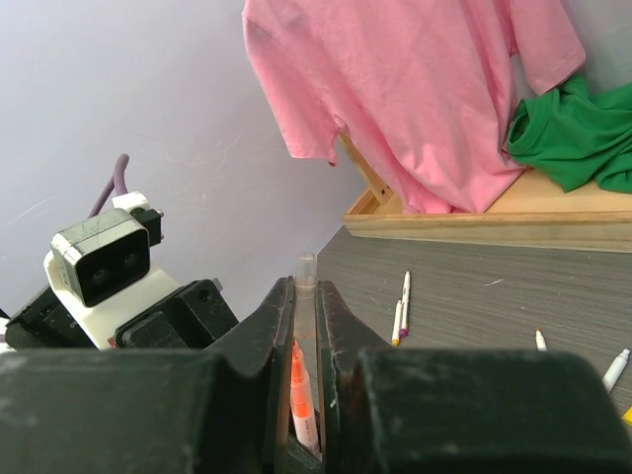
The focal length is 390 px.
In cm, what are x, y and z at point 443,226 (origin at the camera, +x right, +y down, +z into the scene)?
(21.4, -2.4, 62.3)

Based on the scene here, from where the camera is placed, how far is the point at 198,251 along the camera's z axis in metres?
0.791

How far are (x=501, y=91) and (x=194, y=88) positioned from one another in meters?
0.554

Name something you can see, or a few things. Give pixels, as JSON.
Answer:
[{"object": "clear pen cap", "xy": [306, 265]}]

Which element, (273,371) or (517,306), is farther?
(517,306)

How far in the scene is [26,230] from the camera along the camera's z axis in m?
0.642

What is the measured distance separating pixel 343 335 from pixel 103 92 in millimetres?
754

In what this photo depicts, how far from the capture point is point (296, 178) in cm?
89.2

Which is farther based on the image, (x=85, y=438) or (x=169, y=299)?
(x=169, y=299)

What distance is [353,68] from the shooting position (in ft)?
1.796

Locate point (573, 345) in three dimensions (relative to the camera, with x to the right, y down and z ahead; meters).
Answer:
(0.276, 0.109, 0.403)

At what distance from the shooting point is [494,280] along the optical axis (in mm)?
525

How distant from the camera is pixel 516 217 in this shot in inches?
20.24

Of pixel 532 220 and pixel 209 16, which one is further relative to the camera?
pixel 209 16

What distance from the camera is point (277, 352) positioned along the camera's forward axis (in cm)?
8.1

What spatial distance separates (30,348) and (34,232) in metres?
0.508

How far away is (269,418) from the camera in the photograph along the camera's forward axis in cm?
6.0

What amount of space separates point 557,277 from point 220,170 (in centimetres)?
62.0
